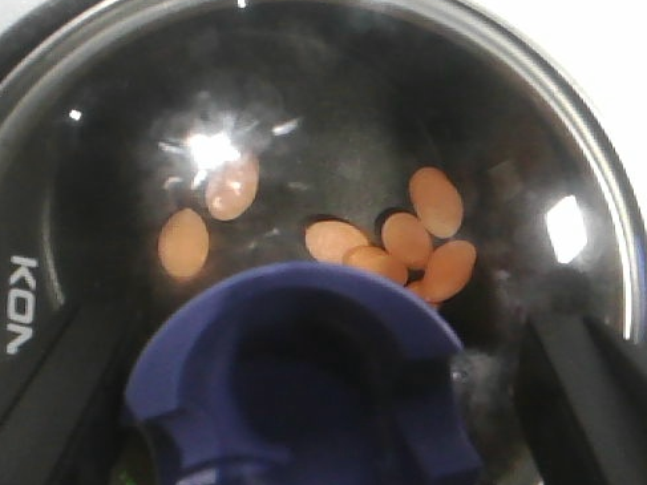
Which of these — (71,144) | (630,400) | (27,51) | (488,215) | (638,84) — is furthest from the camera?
(638,84)

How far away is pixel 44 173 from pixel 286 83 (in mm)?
83

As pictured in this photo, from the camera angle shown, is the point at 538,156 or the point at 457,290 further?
the point at 457,290

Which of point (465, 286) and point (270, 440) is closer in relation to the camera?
point (270, 440)

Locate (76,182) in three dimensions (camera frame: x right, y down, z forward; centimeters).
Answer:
(-7.2, -1.8, 19.4)

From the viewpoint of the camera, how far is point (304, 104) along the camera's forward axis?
0.23 meters

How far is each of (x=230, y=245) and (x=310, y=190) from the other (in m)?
0.03

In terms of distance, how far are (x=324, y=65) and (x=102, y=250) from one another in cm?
9.3

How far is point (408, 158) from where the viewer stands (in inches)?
9.29

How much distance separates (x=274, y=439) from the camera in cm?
9.7

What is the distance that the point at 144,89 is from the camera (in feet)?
0.63

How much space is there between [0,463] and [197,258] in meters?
0.15

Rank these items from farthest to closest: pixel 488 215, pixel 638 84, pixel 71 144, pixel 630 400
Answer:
pixel 638 84
pixel 488 215
pixel 71 144
pixel 630 400

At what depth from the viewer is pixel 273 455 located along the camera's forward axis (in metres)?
0.10

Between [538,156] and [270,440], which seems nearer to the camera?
[270,440]

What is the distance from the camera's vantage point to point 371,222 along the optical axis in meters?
0.24

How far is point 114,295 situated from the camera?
215 millimetres

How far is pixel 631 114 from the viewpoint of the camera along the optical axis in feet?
0.81

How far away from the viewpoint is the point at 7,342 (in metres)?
0.17

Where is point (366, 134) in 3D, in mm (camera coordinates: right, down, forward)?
(15, -39, 233)

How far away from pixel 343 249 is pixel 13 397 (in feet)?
0.53

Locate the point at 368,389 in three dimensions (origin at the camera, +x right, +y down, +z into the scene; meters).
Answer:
(0.007, 0.022, 0.100)

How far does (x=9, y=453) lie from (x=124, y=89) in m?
0.13
